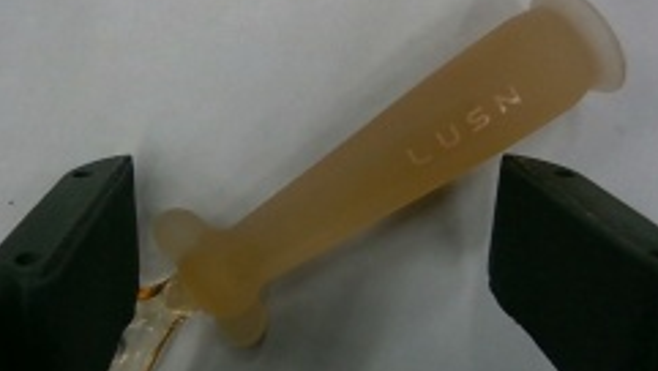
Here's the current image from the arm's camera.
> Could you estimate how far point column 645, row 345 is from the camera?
The range from the camera to point column 645, row 345 is 6.9 cm.
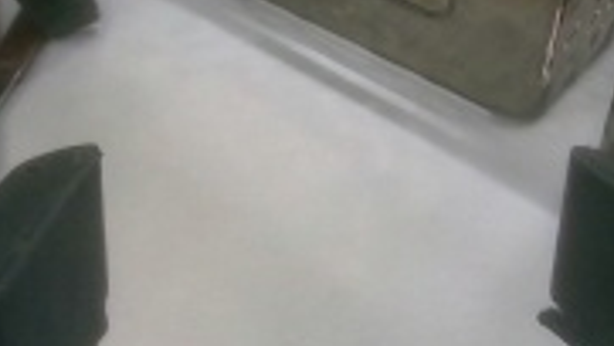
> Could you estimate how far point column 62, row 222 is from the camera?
The range from the camera to point column 62, row 222 is 8.1 cm.
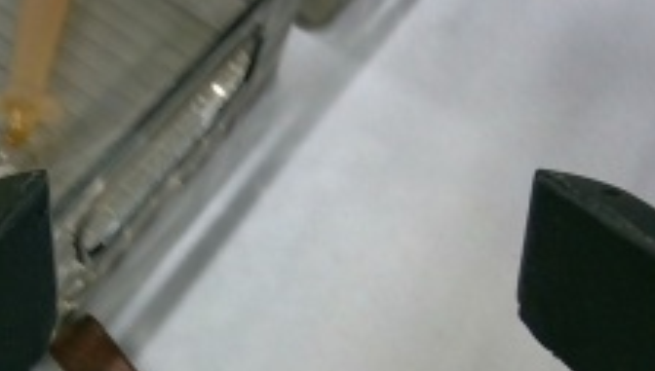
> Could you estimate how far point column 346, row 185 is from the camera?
The range from the camera to point column 346, row 185 is 23.9 cm.
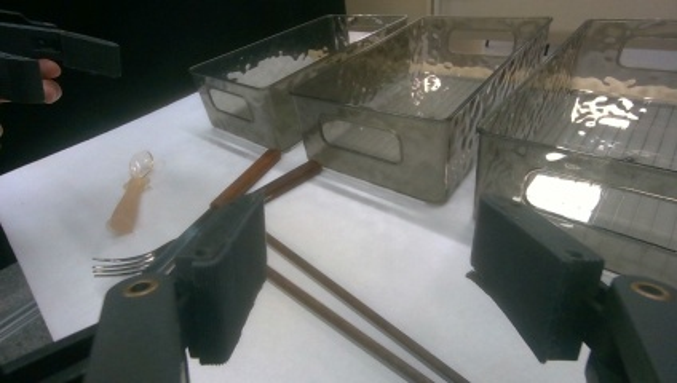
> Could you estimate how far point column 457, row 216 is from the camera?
The range from the camera to point column 457, row 216 is 26.7 cm.
